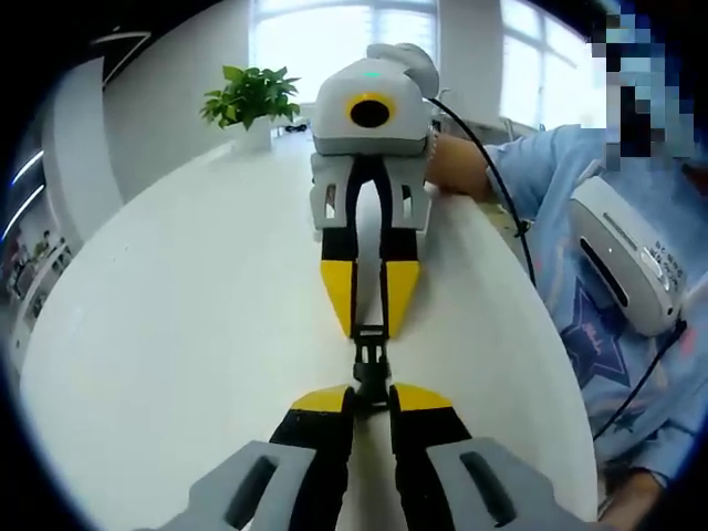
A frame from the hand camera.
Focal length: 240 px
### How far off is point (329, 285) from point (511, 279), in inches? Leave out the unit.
6.5

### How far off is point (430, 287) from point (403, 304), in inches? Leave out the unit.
2.2

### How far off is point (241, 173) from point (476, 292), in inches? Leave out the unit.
21.8

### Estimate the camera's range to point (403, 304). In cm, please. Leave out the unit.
13.7

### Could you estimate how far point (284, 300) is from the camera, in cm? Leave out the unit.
17.6

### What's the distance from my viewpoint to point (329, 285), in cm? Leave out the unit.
13.5

